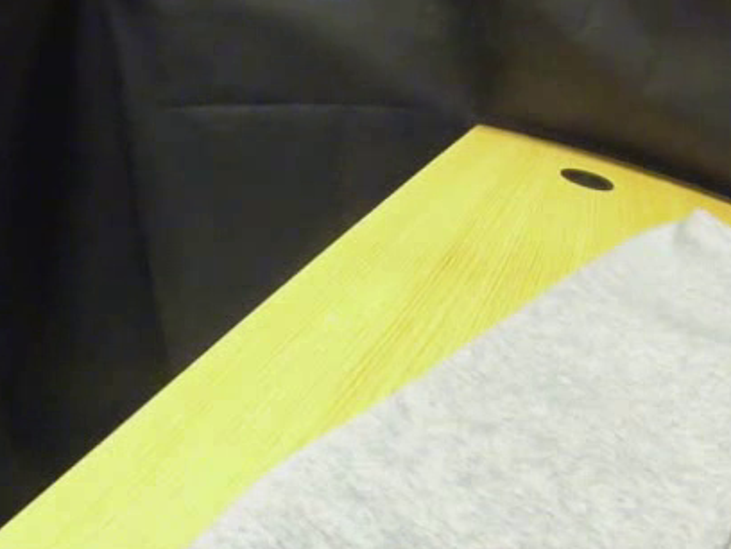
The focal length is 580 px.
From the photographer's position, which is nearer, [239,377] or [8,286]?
[239,377]

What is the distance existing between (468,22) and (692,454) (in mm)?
534

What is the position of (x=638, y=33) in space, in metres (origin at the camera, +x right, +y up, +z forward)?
(0.303, 0.299, 0.514)

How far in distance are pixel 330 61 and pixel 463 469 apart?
0.53 metres

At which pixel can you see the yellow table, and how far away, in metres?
[332,322], 0.262 metres

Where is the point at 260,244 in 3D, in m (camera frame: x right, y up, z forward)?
(-0.127, 0.043, 0.698)

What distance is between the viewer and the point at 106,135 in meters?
0.57

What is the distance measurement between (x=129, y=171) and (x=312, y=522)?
580 millimetres

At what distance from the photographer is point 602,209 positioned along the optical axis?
1.508 ft

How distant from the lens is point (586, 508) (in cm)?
17.6

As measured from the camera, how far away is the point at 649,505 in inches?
7.00

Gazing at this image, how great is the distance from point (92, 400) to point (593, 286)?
576mm

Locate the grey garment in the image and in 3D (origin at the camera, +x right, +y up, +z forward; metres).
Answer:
[601, 483], at (0.090, -0.081, 0.186)

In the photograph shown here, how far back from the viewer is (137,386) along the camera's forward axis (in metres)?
0.72

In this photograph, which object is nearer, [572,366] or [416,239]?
[572,366]

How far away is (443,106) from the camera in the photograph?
628mm

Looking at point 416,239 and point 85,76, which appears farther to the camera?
point 85,76

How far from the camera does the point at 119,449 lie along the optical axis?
175 millimetres

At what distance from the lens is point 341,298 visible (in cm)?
28.2
